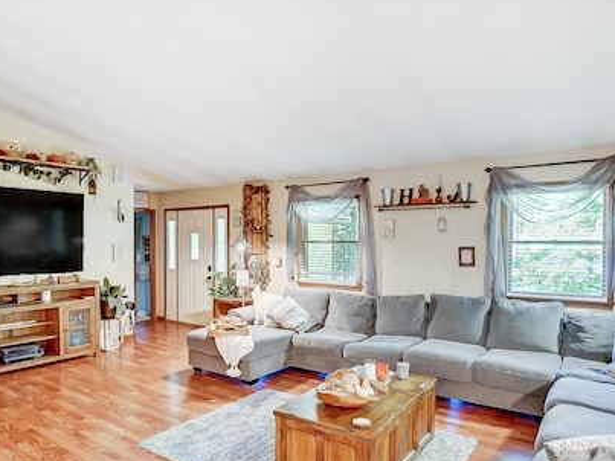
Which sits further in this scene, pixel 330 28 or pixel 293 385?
pixel 293 385

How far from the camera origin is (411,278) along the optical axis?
5.22 m

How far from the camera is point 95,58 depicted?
3.78 meters

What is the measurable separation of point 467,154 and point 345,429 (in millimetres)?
3347

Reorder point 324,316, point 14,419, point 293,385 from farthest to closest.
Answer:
point 324,316, point 293,385, point 14,419

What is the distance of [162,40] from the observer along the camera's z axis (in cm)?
337

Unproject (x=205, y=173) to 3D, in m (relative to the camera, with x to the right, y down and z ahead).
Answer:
(-1.45, -0.80, 6.42)

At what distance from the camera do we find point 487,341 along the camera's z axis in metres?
4.15

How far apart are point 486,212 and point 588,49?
2.10 m

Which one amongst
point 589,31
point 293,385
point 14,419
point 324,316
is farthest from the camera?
point 324,316

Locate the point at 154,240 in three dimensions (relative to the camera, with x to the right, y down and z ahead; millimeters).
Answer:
(-2689, 186, 7893)

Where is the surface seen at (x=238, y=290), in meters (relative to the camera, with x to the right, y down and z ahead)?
(-0.97, 0.86, 6.29)

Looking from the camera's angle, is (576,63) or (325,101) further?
(325,101)

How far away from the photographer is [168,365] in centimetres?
497

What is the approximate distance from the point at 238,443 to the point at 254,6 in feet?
9.37

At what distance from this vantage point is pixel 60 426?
332 centimetres

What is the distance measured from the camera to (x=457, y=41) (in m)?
2.96

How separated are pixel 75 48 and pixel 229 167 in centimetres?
259

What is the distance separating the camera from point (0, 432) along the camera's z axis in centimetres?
320

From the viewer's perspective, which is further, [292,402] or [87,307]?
[87,307]

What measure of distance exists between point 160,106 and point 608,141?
4.14 meters

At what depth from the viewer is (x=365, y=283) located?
5473mm

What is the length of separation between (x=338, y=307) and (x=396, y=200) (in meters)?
1.42
